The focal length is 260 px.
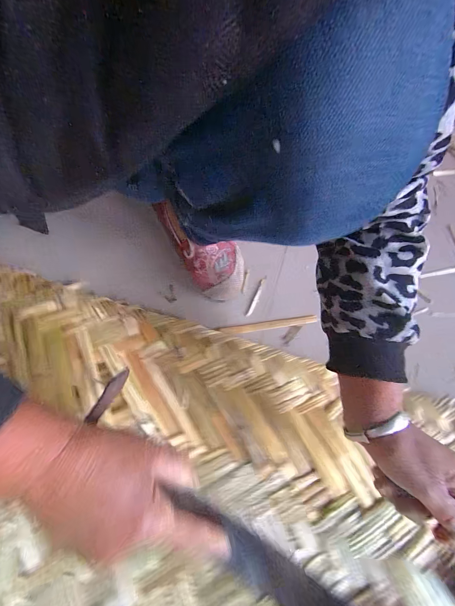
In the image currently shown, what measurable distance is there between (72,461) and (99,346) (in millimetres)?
227

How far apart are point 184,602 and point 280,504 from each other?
0.493ft

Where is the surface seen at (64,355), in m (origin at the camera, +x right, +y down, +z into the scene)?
(-0.217, 0.070, 0.349)

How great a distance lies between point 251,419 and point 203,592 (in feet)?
0.638

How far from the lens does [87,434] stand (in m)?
0.175

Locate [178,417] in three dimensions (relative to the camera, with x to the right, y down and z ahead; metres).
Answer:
(-0.067, 0.156, 0.356)

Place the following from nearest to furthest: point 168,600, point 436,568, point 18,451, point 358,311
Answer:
1. point 18,451
2. point 358,311
3. point 168,600
4. point 436,568

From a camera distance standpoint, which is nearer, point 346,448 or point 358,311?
point 358,311

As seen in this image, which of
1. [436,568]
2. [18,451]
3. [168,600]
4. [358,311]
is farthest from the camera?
[436,568]

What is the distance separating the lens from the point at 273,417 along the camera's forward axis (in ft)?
1.201

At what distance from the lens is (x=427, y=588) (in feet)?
1.073

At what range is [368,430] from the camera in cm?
25.0

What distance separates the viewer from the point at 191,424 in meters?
0.354

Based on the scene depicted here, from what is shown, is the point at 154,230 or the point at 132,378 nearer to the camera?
the point at 132,378

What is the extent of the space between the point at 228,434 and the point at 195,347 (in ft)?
0.416

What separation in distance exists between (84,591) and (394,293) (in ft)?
1.540

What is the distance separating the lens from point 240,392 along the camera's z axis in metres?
0.371

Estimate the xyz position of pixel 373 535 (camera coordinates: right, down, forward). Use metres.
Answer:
(0.191, 0.303, 0.341)

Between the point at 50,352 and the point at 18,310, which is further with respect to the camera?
the point at 18,310

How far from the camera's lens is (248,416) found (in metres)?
0.364

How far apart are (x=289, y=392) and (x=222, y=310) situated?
0.170 meters

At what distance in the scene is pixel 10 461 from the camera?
0.144 m

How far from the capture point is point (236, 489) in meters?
0.345
